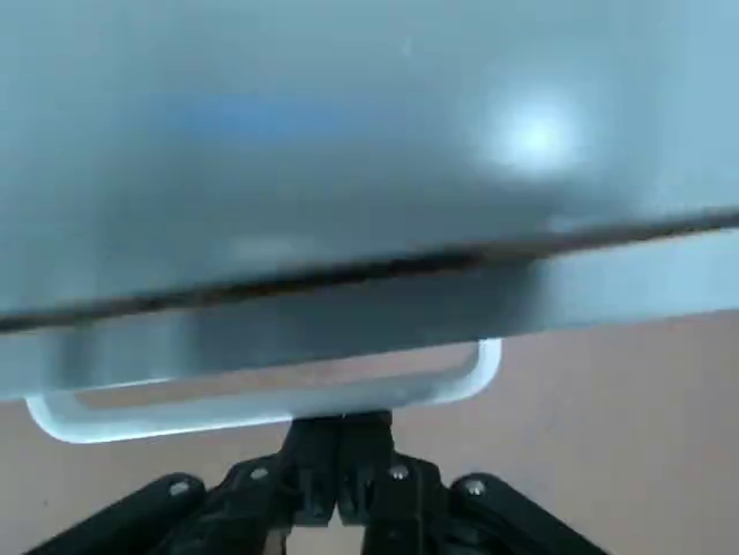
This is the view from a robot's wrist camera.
Depth to pixel (103, 483), please.
Options: 1.05 meters | 0.70 meters | 0.31 meters | 0.46 meters
0.46 meters
camera to pixel (613, 371) distance pls
Options: 0.21 meters | 1.44 meters | 0.40 meters | 0.76 meters
0.40 meters
Give me the range from the camera to pixel (595, 378).
Options: 0.58 meters | 1.19 meters | 0.83 meters | 0.40 meters
0.40 meters
Distance between pixel (629, 431) and pixel (700, 411) please
Options: 0.03 meters | 0.06 meters
0.06 meters
What is the distance between the camera and pixel (233, 448)?
Options: 0.87 meters | 1.72 meters | 0.23 meters | 0.44 meters
0.44 meters
If I'm looking through this camera, how far away is pixel (629, 431)?
Options: 0.25 meters | 0.41 meters
0.41 meters
